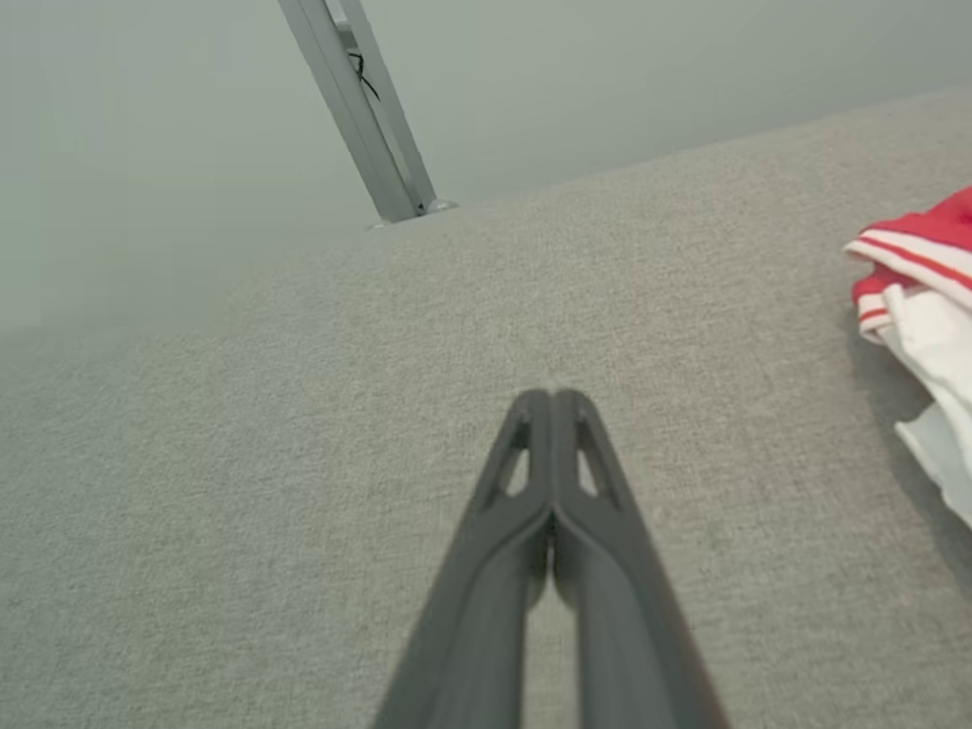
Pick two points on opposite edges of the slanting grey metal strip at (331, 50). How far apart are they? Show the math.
Real size ≈ 6.9 cm
Edges: (305, 62), (372, 32)
Apparent size = √((372 − 305)² + (62 − 32)²) = 73 px
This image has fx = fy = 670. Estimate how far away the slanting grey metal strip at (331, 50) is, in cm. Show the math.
Distance = focal length × real size ÷ apparent size = 670 × 6.9 ÷ 73 = 63.3 cm
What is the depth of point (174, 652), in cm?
19.5
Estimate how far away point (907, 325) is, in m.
0.169
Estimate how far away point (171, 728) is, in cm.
17.8
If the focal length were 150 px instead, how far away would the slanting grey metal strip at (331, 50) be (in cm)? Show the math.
Distance = focal length × real size ÷ apparent size = 150 × 6.9 ÷ 73 = 14.2 cm
